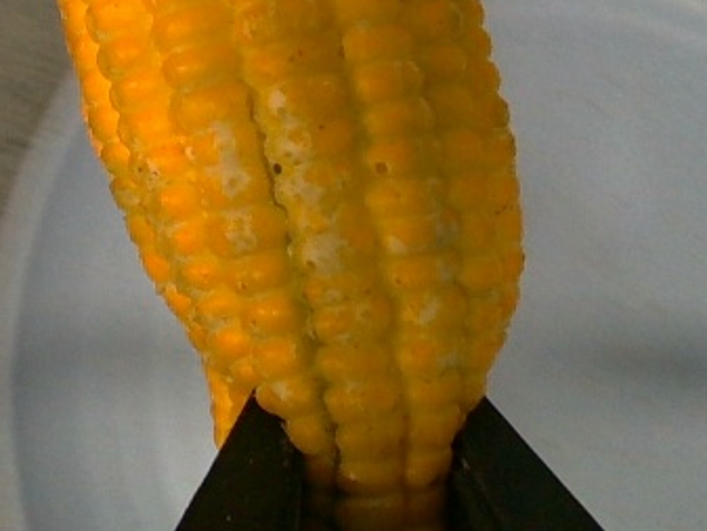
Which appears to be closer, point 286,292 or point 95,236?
point 286,292

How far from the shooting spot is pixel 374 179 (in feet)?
0.256

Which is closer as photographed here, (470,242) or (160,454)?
(470,242)

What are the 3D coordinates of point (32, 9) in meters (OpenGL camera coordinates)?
(-0.081, 0.065, -0.201)

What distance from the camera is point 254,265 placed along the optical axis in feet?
0.257

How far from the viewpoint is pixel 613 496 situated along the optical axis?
0.591 feet

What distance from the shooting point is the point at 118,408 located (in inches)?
7.00

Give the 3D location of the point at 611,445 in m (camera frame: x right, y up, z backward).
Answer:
(0.052, -0.037, -0.181)

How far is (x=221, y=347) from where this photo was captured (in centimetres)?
8.3

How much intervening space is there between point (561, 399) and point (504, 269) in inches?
4.02

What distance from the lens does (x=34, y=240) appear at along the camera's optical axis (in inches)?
6.55

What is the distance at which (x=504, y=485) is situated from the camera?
7.9 centimetres

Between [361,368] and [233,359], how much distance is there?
0.042ft

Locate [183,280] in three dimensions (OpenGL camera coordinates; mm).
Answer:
(-17, -1, -82)

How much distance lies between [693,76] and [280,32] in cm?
13.6

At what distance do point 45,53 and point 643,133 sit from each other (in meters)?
0.142

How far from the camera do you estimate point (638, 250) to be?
18.2 cm

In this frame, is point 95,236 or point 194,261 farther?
point 95,236

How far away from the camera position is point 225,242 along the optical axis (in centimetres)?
7.8

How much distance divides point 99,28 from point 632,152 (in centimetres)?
13.4
